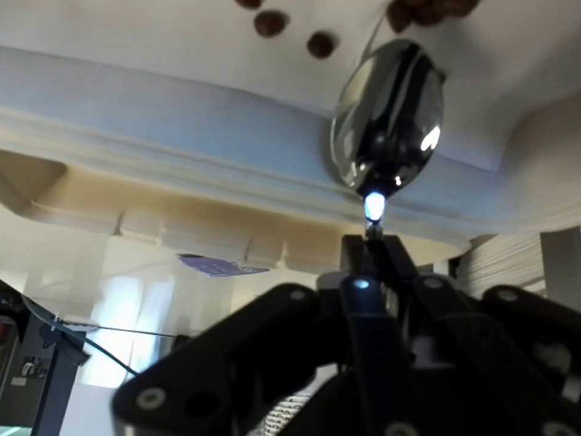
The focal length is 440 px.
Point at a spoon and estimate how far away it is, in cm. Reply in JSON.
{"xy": [388, 115], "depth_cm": 13.9}
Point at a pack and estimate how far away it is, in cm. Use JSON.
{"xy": [166, 100], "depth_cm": 15.4}
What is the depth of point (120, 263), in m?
0.48
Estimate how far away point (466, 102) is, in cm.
15.7
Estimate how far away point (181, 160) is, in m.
0.15
